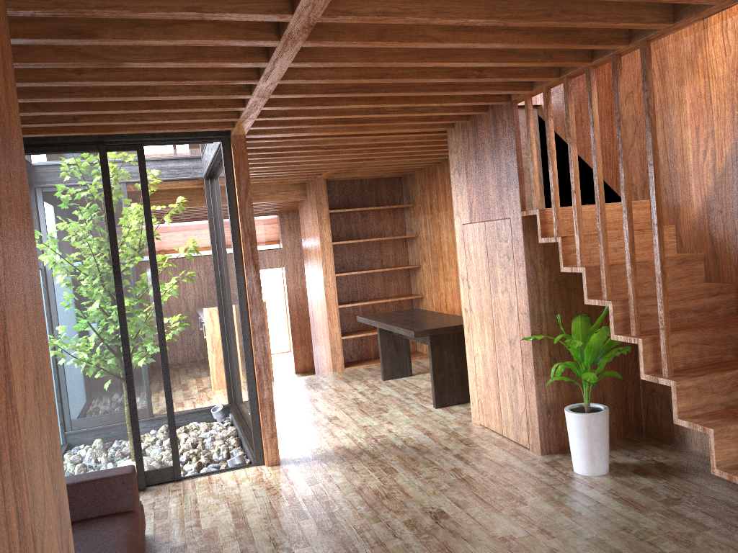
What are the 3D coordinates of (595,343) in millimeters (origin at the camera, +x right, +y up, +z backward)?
(1232, -359, -3642)

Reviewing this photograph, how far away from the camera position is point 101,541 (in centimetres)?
274

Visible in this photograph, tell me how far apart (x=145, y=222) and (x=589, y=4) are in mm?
2986

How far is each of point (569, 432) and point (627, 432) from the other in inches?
32.3

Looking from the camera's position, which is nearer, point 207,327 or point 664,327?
point 664,327

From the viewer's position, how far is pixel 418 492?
3.75 meters

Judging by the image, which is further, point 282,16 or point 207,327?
point 207,327

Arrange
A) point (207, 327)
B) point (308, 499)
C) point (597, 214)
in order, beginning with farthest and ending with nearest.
1. point (207, 327)
2. point (308, 499)
3. point (597, 214)

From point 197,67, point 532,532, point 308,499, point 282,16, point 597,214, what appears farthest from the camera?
point 308,499

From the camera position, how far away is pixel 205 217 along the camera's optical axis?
941 cm

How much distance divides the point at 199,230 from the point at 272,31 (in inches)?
293

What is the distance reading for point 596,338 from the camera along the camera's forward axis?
11.9ft

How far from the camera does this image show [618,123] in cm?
319

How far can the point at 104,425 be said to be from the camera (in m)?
4.14

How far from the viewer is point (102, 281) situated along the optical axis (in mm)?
4118

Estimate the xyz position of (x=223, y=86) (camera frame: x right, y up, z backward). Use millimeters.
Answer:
(-790, 986, -3242)

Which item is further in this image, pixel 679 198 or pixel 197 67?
pixel 679 198

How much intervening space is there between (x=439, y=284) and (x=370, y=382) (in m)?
1.46

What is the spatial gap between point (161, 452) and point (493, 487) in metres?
2.21

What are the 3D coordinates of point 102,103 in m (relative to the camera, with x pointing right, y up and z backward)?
(-1.44, 0.92, -3.32)

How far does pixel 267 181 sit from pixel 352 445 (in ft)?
11.8

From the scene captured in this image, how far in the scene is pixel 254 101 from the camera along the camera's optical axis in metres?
3.43

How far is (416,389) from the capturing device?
6347 mm
